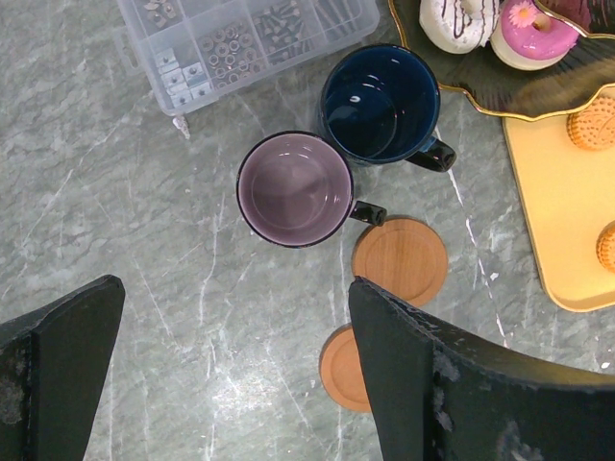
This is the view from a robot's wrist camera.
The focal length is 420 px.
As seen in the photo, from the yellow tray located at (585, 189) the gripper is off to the left.
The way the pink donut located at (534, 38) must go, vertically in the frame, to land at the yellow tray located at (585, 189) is down.
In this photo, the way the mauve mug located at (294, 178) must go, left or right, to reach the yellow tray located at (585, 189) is right.
